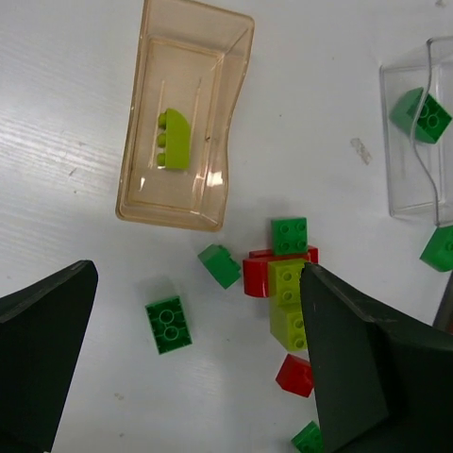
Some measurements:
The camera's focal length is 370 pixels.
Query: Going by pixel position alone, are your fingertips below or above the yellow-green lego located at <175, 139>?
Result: below
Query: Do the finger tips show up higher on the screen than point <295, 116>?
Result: no
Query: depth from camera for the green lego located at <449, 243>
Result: 38.3 centimetres
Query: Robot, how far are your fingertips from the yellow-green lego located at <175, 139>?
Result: 17.3 centimetres
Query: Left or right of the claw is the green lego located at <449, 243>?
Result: right
